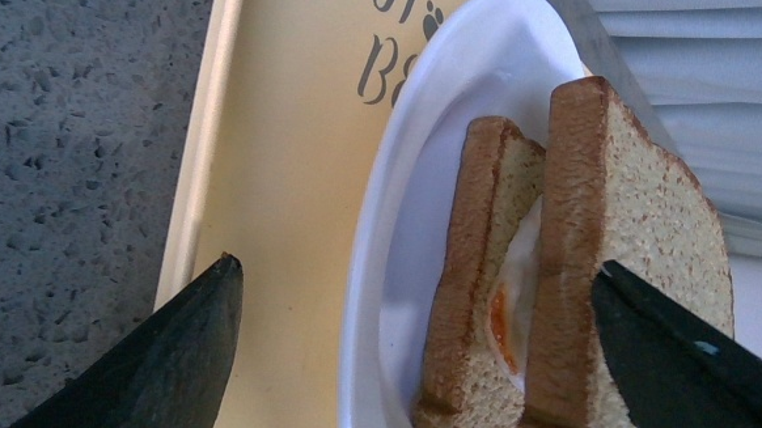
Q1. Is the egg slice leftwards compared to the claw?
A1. no

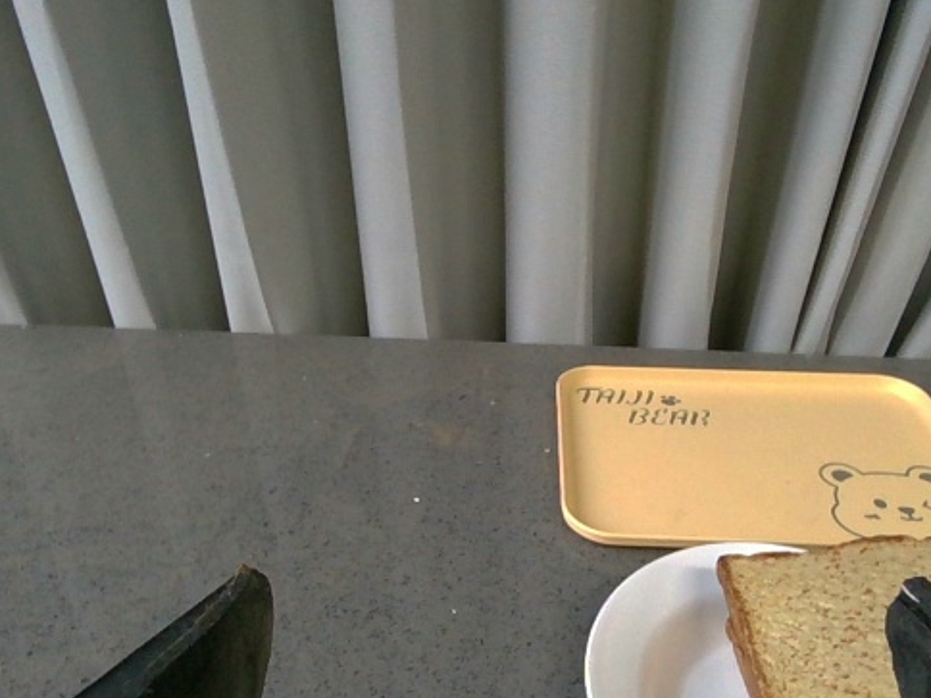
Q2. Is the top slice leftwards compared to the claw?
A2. no

